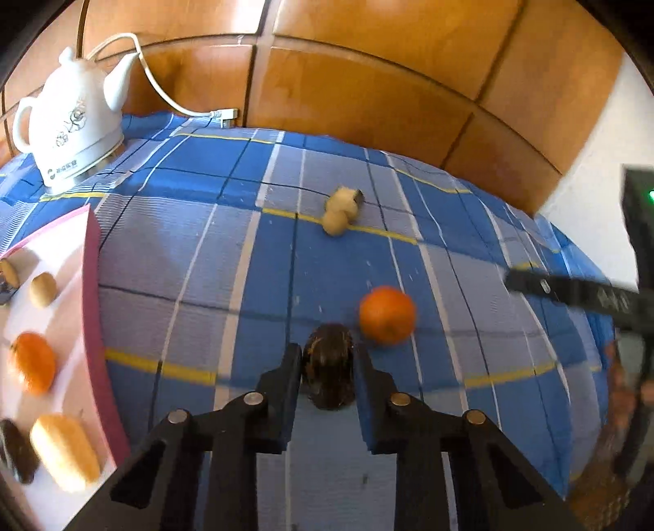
In real life, the one that is shorter in length out of the orange fruit located at (387, 312) and the small tan round fruit located at (334, 220) is the small tan round fruit.
The orange fruit located at (387, 312) is the target; the vertical direction the small tan round fruit located at (334, 220) needs to travel in the image is down.
